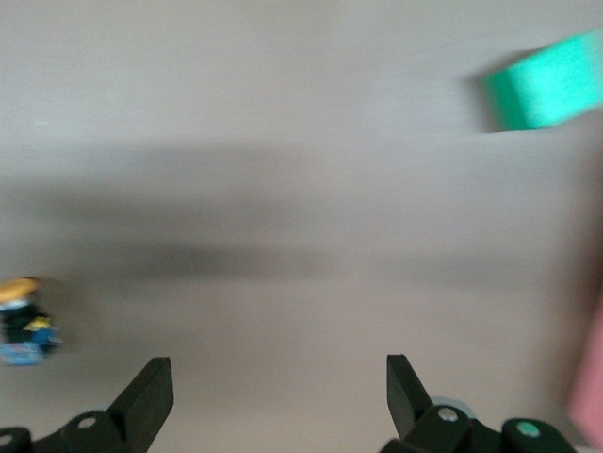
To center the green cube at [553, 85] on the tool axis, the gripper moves 185 millimeters right and 148 millimeters up.
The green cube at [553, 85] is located 258 millimeters from the end effector's fingertips.
